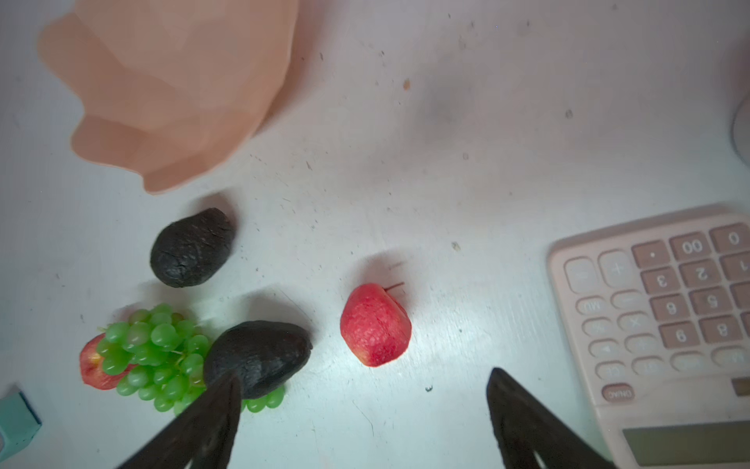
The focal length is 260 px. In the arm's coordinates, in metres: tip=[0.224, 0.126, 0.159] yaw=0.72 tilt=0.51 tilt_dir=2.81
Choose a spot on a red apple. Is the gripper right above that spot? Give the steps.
Red apple: pixel (376, 324)
Going straight down, the gripper lands at: (398, 297)
Offset right in the picture ≈ -0.013 m
Offset up in the picture ≈ -0.015 m
Picture right, in the arm's axes = (cos(yaw), sin(yaw)) = (cos(0.72), sin(0.72)) = (0.752, 0.659)
Picture up, in the arm's axes = (-sin(yaw), cos(yaw)) = (-0.659, 0.752)
Move = offset right × picture right + offset up × picture up = -0.013 × (0.752, 0.659) + (-0.015) × (-0.659, 0.752) = (0.000, -0.020) m
Goal = tip + move = (0.224, 0.126) + (0.000, -0.020) = (0.224, 0.106) m
Distance to move = √(0.000² + (-0.020)²) = 0.02000 m
Lined up (within 0.02 m)? 0.02000 ≥ 0.02, so no
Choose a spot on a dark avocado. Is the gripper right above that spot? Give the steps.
Dark avocado: pixel (191, 248)
Going straight down, the gripper lands at: (398, 297)
Offset right in the picture ≈ -0.180 m
Offset up in the picture ≈ 0.034 m
Picture right, in the arm's axes = (cos(yaw), sin(yaw)) = (cos(0.72), sin(0.72)) = (0.752, 0.659)
Picture up, in the arm's axes = (-sin(yaw), cos(yaw)) = (-0.659, 0.752)
Move = offset right × picture right + offset up × picture up = -0.180 × (0.752, 0.659) + 0.034 × (-0.659, 0.752) = (-0.158, -0.093) m
Goal = tip + move = (0.224, 0.126) + (-0.158, -0.093) = (0.066, 0.033) m
Distance to move = √((-0.158)² + (-0.093)²) = 0.183 m
Lined up (within 0.02 m)? 0.183 ≥ 0.02, so no
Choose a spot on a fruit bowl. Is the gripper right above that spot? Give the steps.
Fruit bowl: pixel (173, 70)
Going straight down, the gripper lands at: (398, 297)
Offset right in the picture ≈ -0.234 m
Offset up in the picture ≈ 0.204 m
Picture right, in the arm's axes = (cos(yaw), sin(yaw)) = (cos(0.72), sin(0.72)) = (0.752, 0.659)
Picture up, in the arm's axes = (-sin(yaw), cos(yaw)) = (-0.659, 0.752)
Move = offset right × picture right + offset up × picture up = -0.234 × (0.752, 0.659) + 0.204 × (-0.659, 0.752) = (-0.310, -0.001) m
Goal = tip + move = (0.224, 0.126) + (-0.310, -0.001) = (-0.086, 0.125) m
Distance to move = √((-0.310)² + (-0.001)²) = 0.310 m
Lined up (within 0.02 m)? 0.310 ≥ 0.02, so no
